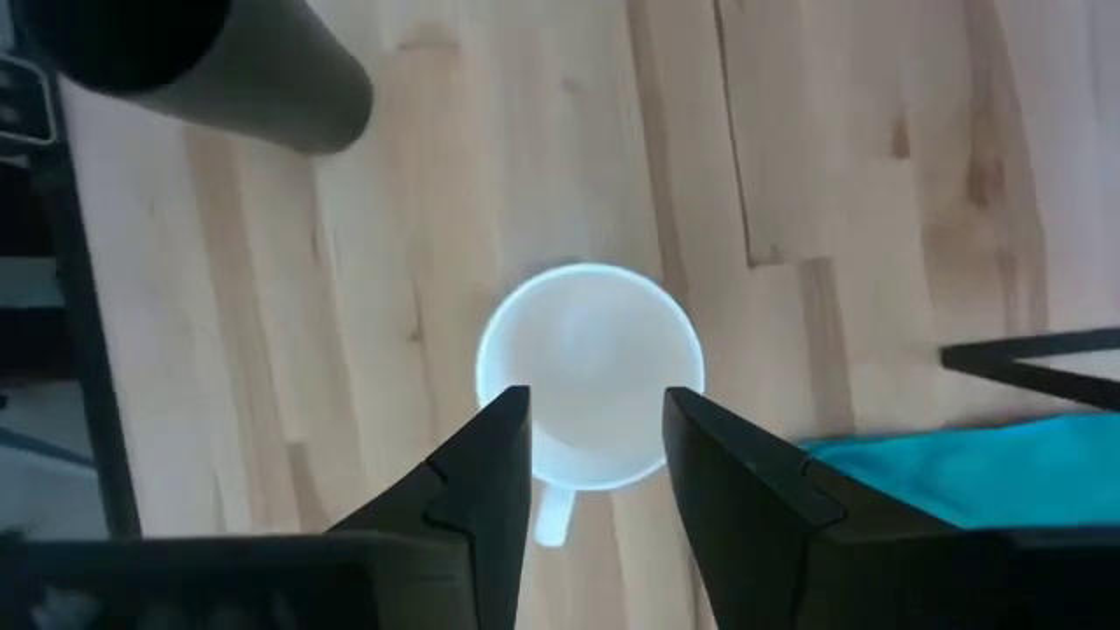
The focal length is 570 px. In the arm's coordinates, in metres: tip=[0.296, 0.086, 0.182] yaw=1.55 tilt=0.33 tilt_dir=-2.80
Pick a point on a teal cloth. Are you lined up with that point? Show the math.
Teal cloth: pixel (980, 464)
Going straight down, the gripper lands at: (622, 333)
Offset right in the picture ≈ 0.181 m
Offset up in the picture ≈ -0.064 m
Picture right, in the arm's axes = (cos(yaw), sin(yaw)) = (cos(1.55), sin(1.55)) = (0.021, 1.000)
Picture up, in the arm's axes = (-sin(yaw), cos(yaw)) = (-1.000, 0.021)
Move = offset right × picture right + offset up × picture up = 0.181 × (0.021, 1.000) + (-0.064) × (-1.000, 0.021) = (0.068, 0.180) m
Goal = tip + move = (0.296, 0.086) + (0.068, 0.180) = (0.364, 0.266) m
Length of the move = √(0.068² + 0.180²) = 0.192 m
Lined up (within 0.02 m)? 0.192 ≥ 0.02, so no
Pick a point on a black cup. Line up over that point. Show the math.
Black cup: pixel (209, 70)
Going straight down, the gripper lands at: (622, 333)
Offset right in the picture ≈ -0.133 m
Offset up in the picture ≈ 0.093 m
Picture right, in the arm's axes = (cos(yaw), sin(yaw)) = (cos(1.55), sin(1.55)) = (0.021, 1.000)
Picture up, in the arm's axes = (-sin(yaw), cos(yaw)) = (-1.000, 0.021)
Move = offset right × picture right + offset up × picture up = -0.133 × (0.021, 1.000) + 0.093 × (-1.000, 0.021) = (-0.096, -0.131) m
Goal = tip + move = (0.296, 0.086) + (-0.096, -0.131) = (0.200, -0.045) m
Length of the move = √((-0.096)² + (-0.131)²) = 0.162 m
Lined up before the move (within 0.02 m)? 0.162 ≥ 0.02, so no
